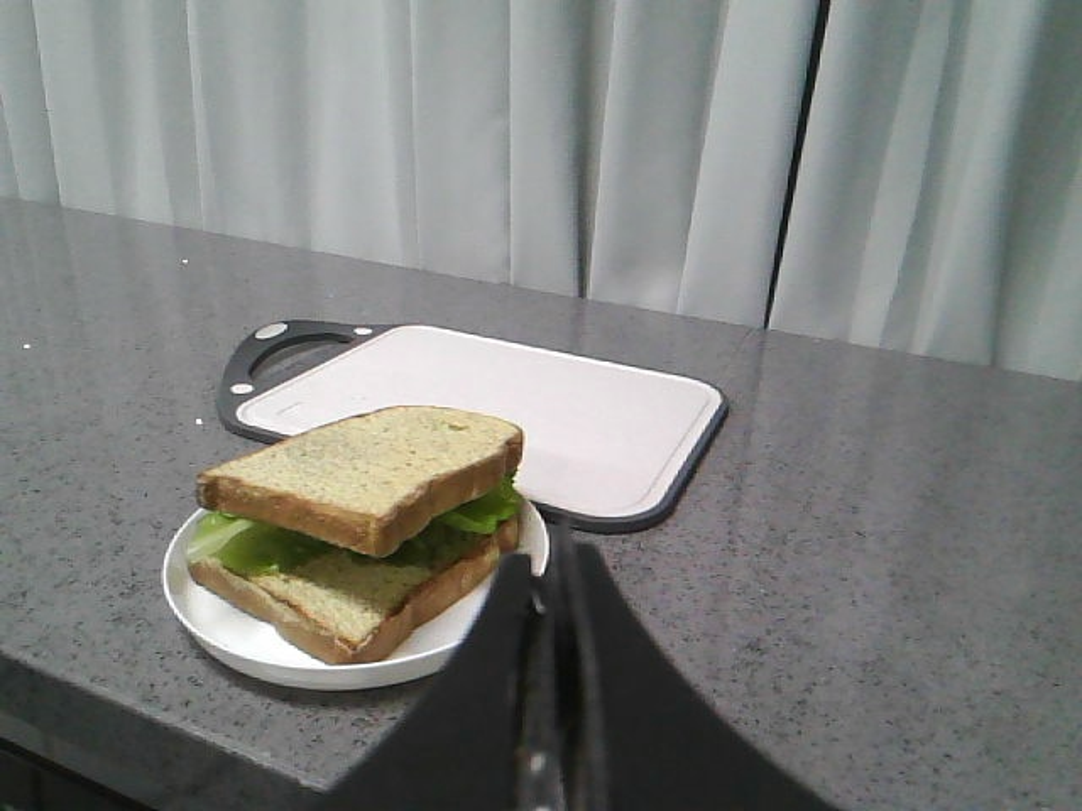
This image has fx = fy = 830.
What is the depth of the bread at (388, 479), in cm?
40.7
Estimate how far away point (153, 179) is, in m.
1.075
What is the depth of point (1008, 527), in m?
0.501
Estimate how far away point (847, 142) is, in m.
0.736
